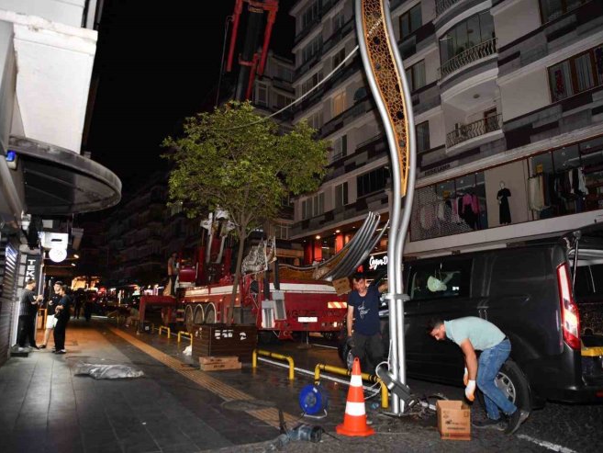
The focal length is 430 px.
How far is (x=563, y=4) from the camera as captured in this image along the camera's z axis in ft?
53.4

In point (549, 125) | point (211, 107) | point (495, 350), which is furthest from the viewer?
point (211, 107)

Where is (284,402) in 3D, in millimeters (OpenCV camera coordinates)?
(-241, 2571, 6318)

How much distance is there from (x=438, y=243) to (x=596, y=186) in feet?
22.4

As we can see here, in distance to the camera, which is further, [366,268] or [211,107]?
[211,107]

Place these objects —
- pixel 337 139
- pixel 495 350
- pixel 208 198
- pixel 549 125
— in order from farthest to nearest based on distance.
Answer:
pixel 337 139 > pixel 549 125 > pixel 208 198 > pixel 495 350

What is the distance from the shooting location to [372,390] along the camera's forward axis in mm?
6602

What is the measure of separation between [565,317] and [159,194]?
6370cm

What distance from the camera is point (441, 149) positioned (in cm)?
2046

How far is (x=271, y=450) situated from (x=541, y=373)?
10.3ft

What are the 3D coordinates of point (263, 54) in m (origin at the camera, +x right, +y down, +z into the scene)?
(-1.95, -8.94, 22.44)

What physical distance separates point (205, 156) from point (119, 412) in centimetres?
829

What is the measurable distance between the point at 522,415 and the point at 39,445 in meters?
5.06

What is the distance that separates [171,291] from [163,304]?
157 cm

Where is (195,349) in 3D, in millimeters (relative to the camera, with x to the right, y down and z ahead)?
(-2586, 3016, 10604)

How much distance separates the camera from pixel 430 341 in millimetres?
6380

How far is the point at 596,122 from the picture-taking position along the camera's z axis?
577 inches

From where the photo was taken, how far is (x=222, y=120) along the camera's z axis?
12.6 metres

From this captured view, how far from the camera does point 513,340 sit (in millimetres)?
5203

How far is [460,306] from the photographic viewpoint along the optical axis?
6015 mm

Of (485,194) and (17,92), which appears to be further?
(485,194)

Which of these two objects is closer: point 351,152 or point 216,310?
point 216,310

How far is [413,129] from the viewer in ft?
19.4
